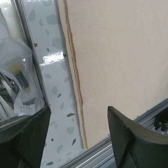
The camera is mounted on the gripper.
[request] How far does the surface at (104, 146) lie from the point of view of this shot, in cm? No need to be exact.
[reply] 39 centimeters
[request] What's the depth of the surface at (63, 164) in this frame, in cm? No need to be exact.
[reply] 32 centimeters
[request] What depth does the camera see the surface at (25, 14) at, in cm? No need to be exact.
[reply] 17 centimeters
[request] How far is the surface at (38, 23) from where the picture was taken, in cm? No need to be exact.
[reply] 18 centimeters
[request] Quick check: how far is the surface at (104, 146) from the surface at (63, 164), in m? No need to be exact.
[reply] 0.13 meters
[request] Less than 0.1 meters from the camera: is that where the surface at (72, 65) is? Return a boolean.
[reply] false
